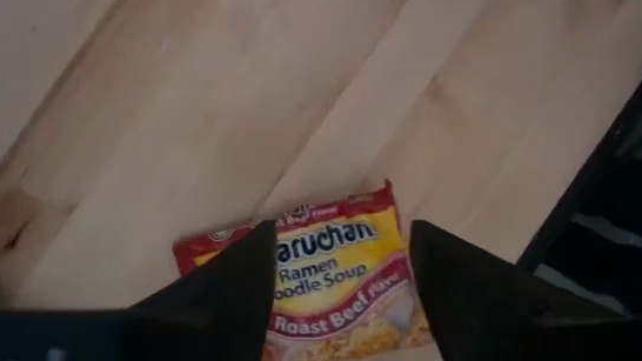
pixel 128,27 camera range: 21.1 centimeters
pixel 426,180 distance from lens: 27.7 centimeters
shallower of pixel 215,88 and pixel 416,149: pixel 215,88
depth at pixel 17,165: 21.0 centimeters
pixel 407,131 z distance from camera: 26.6 centimeters
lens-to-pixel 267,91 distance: 23.7 centimeters
